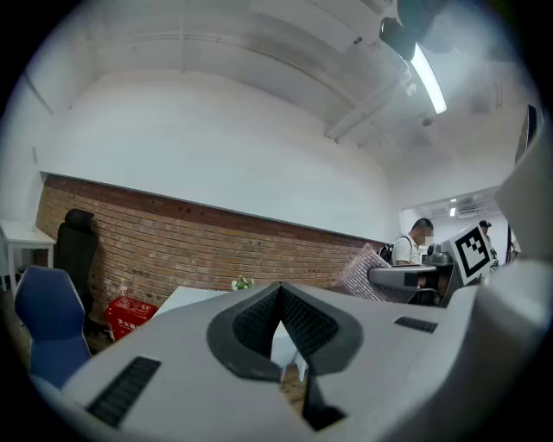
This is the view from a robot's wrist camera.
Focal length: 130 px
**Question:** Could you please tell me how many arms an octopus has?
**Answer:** An octopus has eight arms.

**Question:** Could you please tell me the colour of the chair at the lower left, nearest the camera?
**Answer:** Blue

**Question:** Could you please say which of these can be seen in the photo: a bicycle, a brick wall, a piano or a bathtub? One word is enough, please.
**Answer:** Brick

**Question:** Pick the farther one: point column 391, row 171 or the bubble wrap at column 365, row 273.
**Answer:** point column 391, row 171

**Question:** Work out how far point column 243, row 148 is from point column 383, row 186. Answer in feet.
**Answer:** 8.8 ft

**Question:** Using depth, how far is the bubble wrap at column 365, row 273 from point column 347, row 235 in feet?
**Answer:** 5.0 ft

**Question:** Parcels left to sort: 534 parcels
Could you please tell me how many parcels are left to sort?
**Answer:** 534 parcels

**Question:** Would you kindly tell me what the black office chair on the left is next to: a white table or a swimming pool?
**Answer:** The black office chair is next to a white table.

